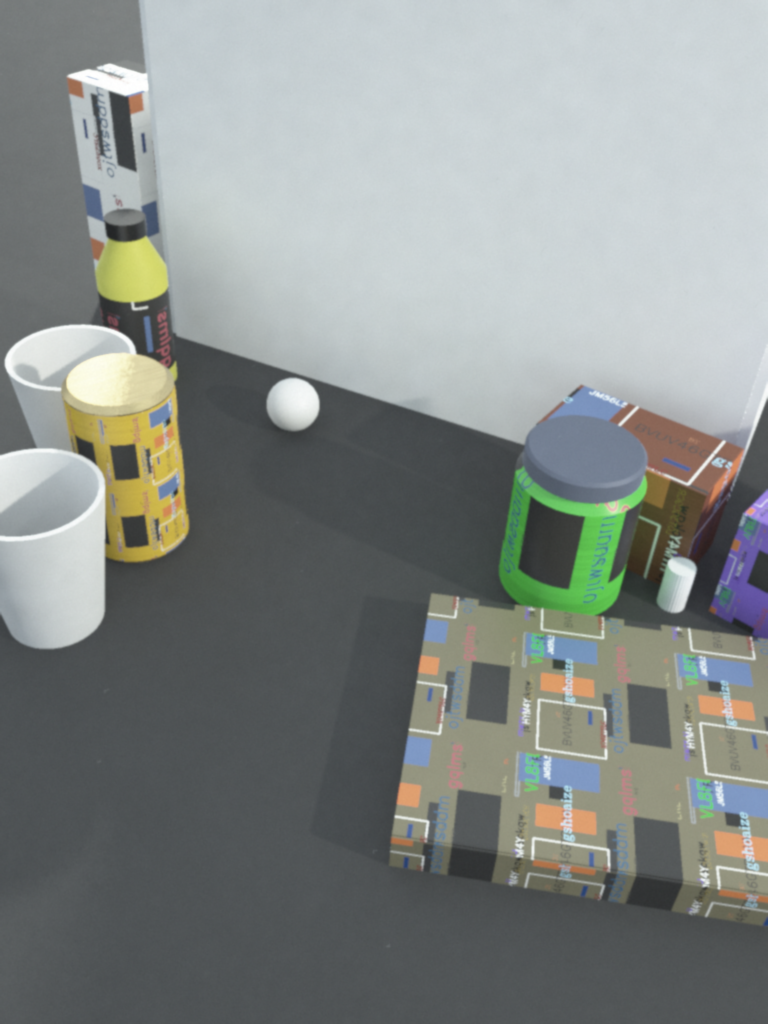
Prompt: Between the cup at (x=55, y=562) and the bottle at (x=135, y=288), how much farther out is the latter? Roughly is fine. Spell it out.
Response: two hundred five millimetres

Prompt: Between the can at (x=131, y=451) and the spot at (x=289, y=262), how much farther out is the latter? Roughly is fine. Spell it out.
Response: one hundred eighty-six millimetres

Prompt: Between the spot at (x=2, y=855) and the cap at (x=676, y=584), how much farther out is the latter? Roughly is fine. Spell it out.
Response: one hundred thirty-seven millimetres

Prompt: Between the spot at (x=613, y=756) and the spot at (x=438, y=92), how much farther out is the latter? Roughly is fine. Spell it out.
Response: one hundred thirty millimetres

